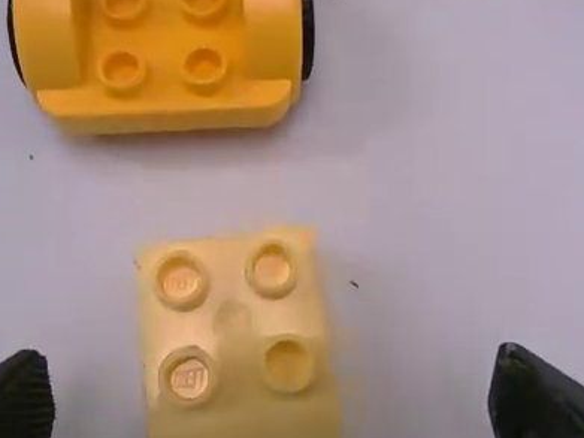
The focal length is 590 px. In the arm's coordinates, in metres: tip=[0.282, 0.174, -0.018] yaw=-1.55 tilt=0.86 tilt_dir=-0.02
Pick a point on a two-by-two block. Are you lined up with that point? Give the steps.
Two-by-two block: at (241, 375)
Where the gripper would land if lowered vertically: (268, 382)
Error right in the image ≈ -0.004 m
Error up in the image ≈ 0.001 m
Image right, in the arm's axes = (cos(yaw), sin(yaw)) = (cos(-1.55), sin(-1.55)) = (0.021, -1.000)
Image up, in the arm's axes = (-sin(yaw), cos(yaw)) = (1.000, 0.021)
Move = error right × image right + error up × image up = -0.004 × (0.021, -1.000) + 0.001 × (1.000, 0.021) = (0.001, 0.004) m
New position = tip + move = (0.282, 0.174) + (0.001, 0.004) = (0.283, 0.178) m
Distance to move = √(0.001² + 0.004²) = 0.004 m
Lined up (within 0.02 m)? 0.004 < 0.02, so yes
